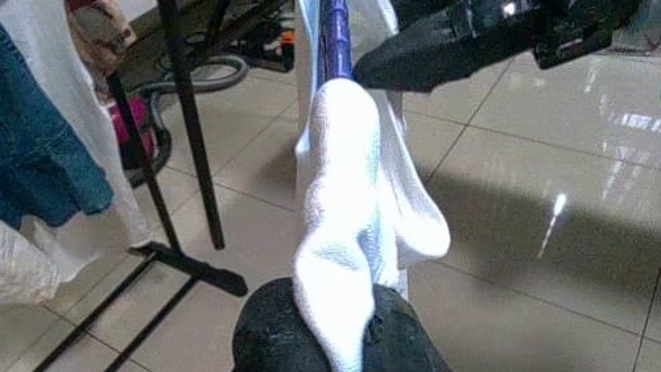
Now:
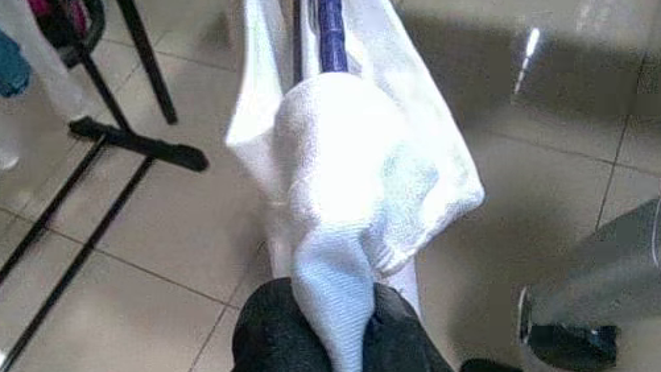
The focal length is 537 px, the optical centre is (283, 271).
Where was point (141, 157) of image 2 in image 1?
[186, 277]
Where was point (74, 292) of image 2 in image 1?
out of view
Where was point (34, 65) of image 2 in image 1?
[115, 191]
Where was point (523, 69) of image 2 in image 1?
[547, 237]
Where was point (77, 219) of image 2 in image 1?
[117, 327]
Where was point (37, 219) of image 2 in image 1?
[80, 323]
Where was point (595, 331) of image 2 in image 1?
out of view
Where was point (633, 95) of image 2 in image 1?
[658, 273]
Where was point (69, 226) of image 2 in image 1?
[108, 333]
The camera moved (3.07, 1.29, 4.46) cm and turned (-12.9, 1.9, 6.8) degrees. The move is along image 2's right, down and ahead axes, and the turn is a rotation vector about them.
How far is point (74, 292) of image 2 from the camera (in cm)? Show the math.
Match in image 1: out of view, so can't triangulate
Depth ~ 100.1 cm
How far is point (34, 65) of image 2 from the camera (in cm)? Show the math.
Match in image 1: (115, 191)
Lens distortion: small
Corrected for the turn = (115, 191) rotated by (12.9, -1.9, -6.8) degrees = (68, 83)
Disparity in x = 68 - 34 = 34 px
Pixels from centre = 68 - 283 = -215 px
Depth = (focal length * move right - pixels from centre * move ahead) / disparity = (537 * 3.07 - (-215) * 4.46) / 34 = (1648.59 - (-958.9)) / 34 = 2607.49 / 34 = 76.7 cm
